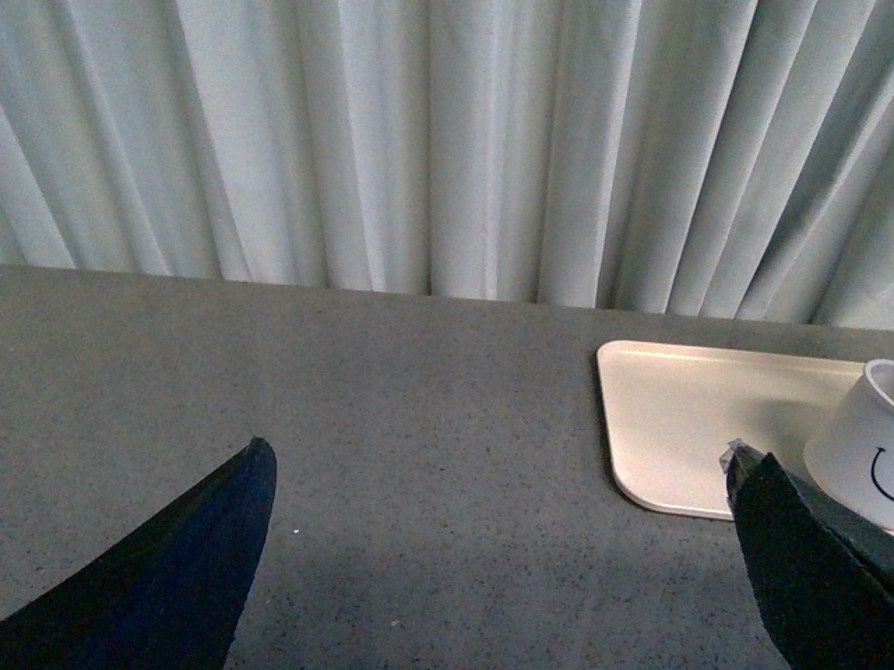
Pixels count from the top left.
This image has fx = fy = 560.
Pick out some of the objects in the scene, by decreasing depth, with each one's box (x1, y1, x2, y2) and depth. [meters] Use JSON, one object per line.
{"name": "gray curtain", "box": [0, 0, 894, 328], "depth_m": 0.542}
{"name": "beige tray", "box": [598, 341, 862, 521], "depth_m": 0.491}
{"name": "white mug", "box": [805, 360, 894, 530], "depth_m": 0.378}

